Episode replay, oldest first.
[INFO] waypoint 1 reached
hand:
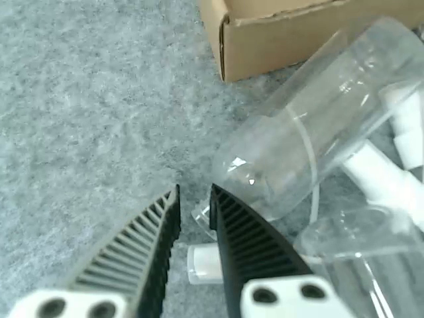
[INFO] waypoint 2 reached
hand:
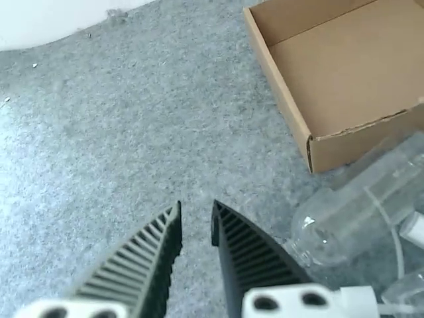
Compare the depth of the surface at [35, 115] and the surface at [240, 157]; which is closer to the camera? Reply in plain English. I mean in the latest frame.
That's the surface at [240, 157].

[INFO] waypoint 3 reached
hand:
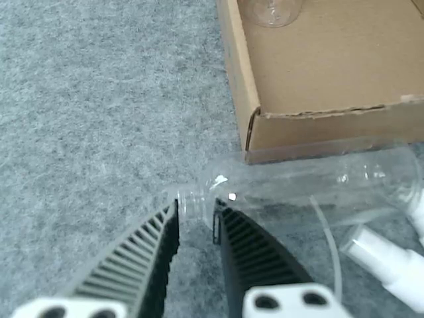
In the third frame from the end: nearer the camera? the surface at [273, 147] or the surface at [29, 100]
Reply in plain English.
Should be the surface at [273, 147].

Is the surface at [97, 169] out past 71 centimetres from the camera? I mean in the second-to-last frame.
no

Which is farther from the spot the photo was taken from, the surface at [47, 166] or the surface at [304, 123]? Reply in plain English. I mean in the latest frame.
the surface at [47, 166]

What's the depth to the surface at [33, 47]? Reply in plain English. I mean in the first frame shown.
17.8 centimetres.

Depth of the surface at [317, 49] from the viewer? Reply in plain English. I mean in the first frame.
15.9 centimetres.

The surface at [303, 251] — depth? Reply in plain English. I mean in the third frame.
16.2 centimetres, roughly.

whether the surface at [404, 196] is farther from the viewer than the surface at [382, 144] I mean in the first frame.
no

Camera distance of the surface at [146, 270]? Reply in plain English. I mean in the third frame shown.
It's roughly 8.8 centimetres from the lens.

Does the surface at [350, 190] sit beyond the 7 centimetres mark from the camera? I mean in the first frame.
yes

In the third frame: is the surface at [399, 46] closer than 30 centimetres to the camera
yes

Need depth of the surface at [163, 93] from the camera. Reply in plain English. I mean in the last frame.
The camera is 20.9 centimetres from the surface at [163, 93].

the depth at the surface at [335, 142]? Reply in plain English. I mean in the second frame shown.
About 19.3 centimetres.

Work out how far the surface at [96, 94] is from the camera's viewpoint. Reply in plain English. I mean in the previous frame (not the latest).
Close to 33.7 centimetres.

